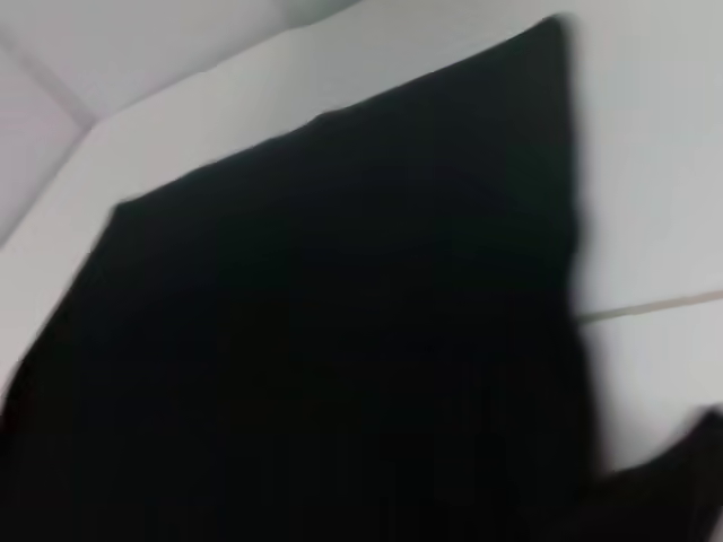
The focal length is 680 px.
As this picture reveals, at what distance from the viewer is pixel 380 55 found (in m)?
0.714

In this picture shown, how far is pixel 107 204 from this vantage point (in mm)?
817

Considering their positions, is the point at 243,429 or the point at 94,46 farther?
the point at 94,46

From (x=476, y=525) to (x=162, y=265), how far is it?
0.417 meters

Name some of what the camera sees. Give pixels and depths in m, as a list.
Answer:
- flat shirt (339, 340): 0.427 m

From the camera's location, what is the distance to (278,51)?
2.922 ft

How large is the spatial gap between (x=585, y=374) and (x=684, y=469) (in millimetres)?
69

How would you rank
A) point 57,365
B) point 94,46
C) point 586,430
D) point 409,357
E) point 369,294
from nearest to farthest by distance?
point 586,430 < point 409,357 < point 369,294 < point 57,365 < point 94,46

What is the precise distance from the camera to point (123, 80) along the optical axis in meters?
1.016

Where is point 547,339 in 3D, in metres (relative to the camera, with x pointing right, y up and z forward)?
(0.091, -0.034, 0.348)

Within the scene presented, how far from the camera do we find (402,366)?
0.384 m

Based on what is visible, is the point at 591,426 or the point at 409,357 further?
the point at 409,357

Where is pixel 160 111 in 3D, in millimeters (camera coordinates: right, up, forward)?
(-289, 226, 962)

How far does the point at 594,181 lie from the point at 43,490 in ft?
1.381

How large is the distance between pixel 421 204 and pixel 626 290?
0.171m

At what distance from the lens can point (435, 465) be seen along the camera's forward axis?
12.94 inches

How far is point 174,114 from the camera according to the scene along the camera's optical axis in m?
0.924

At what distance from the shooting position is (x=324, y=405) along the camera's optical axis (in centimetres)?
39.5
